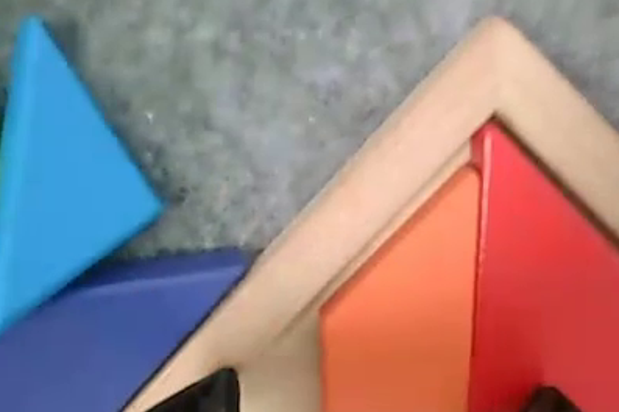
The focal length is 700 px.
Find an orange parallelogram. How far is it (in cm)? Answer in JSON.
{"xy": [393, 359], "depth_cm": 12.6}
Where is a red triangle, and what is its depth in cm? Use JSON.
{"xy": [597, 328], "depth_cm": 12.4}
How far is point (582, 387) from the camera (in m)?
0.127
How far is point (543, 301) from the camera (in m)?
0.122
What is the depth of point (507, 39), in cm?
10.9
